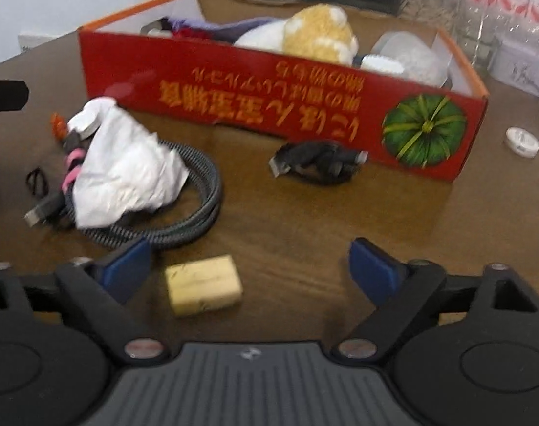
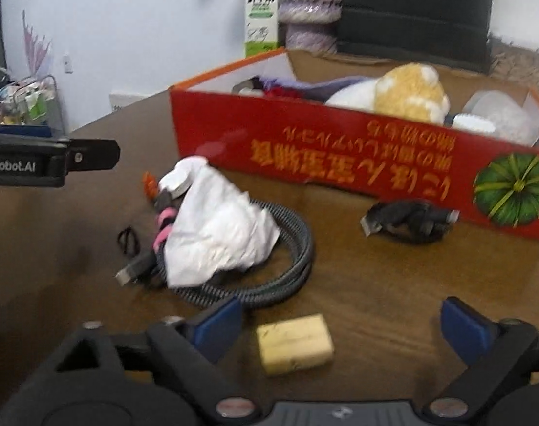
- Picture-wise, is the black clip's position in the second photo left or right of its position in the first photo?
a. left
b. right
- b. right
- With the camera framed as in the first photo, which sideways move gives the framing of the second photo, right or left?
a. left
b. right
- a. left
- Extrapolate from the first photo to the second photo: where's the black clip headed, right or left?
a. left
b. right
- b. right
